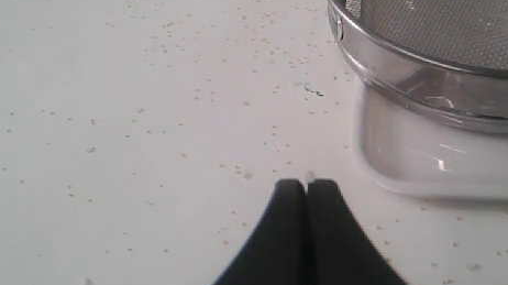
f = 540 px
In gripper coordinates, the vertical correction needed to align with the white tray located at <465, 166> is 3 inches down.
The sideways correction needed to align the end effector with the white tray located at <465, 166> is 3 inches to the right.
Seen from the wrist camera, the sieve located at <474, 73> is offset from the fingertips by 3 inches to the right.
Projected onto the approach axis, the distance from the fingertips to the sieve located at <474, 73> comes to 5 inches.
